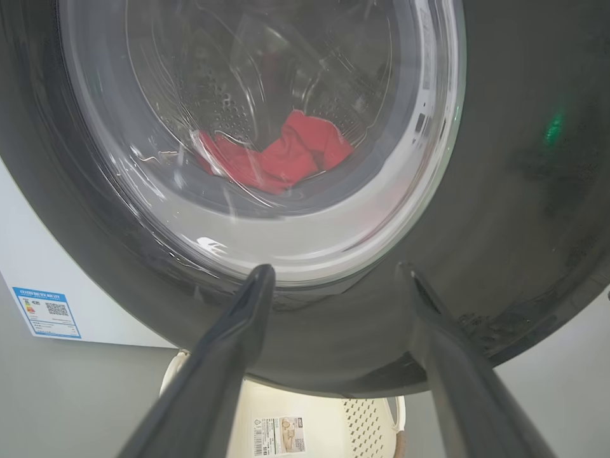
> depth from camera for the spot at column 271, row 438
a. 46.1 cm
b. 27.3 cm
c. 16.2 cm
a
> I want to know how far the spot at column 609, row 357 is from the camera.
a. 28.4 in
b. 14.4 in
a
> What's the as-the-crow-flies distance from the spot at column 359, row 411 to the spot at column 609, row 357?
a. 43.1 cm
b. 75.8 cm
b
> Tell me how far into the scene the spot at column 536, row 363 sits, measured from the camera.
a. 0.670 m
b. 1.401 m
a
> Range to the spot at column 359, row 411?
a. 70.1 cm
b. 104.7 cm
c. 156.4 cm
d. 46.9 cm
d
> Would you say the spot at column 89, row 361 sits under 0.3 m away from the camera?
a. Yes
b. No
b
